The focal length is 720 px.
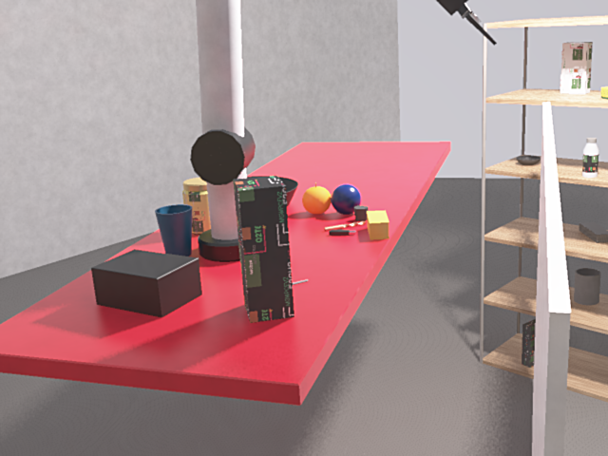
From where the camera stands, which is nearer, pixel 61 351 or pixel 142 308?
pixel 61 351

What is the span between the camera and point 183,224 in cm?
132.0

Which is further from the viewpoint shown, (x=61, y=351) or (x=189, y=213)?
(x=189, y=213)

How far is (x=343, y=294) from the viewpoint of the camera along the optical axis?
112.3cm

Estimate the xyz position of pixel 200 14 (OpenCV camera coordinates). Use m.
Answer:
(-0.173, -0.359, 1.213)

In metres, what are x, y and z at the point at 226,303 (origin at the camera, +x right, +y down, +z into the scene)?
(-0.120, 0.117, 1.115)

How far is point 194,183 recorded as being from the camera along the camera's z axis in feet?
4.766

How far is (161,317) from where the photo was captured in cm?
107.4

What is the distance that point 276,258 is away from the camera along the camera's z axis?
1.018 meters

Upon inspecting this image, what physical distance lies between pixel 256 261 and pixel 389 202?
0.681 m

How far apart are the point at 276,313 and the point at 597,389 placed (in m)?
1.856

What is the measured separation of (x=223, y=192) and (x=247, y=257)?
1.010ft

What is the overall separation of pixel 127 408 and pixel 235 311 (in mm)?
1691

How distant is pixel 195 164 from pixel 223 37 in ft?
0.732

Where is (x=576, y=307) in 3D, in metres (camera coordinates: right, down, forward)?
(0.970, 0.283, 2.570)

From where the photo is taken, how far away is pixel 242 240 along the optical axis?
1.004 metres

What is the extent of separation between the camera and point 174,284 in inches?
42.96

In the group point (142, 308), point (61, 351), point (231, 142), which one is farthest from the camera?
point (231, 142)

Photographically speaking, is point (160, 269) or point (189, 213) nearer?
point (160, 269)

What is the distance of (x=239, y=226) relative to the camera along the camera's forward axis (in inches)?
40.35

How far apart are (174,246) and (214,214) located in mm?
98

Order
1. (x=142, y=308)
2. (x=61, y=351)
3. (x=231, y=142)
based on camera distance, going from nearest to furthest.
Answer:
(x=61, y=351), (x=142, y=308), (x=231, y=142)

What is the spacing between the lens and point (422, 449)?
2.247 meters
